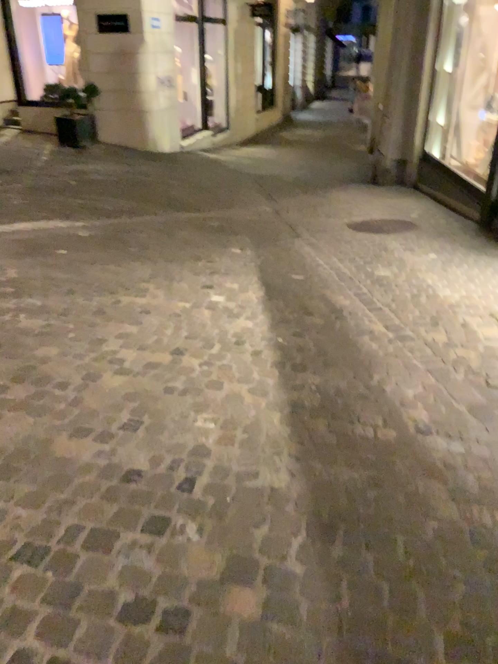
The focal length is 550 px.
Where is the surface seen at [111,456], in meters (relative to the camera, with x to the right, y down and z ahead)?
(-0.51, 0.49, 2.06)

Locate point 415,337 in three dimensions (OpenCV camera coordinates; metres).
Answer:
(0.98, 0.07, 3.25)

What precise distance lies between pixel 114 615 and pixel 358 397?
149 centimetres

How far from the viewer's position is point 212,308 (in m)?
3.60

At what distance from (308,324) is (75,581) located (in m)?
2.19

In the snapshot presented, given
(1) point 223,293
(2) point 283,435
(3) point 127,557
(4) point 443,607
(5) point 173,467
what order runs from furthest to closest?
1. (1) point 223,293
2. (2) point 283,435
3. (5) point 173,467
4. (3) point 127,557
5. (4) point 443,607

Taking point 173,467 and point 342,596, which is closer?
point 342,596

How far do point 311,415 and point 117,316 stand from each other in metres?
1.55

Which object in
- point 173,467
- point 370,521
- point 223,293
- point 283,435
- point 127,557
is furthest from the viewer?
point 223,293

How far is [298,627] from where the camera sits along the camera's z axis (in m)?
1.38

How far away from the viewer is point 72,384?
102 inches

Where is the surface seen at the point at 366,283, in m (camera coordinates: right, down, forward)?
(0.89, -0.32, 4.17)

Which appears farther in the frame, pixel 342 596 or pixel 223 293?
pixel 223 293

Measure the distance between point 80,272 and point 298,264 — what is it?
174cm

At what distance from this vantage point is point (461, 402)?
100 inches

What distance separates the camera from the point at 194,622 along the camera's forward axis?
1.39 meters

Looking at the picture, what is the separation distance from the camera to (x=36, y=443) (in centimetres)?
213

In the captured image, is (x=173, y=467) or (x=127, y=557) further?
(x=173, y=467)

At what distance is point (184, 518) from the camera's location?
1753 millimetres

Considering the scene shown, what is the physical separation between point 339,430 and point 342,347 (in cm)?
88

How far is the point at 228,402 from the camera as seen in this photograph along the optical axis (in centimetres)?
248

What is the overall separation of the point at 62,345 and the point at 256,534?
175 centimetres

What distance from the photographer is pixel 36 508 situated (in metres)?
1.79
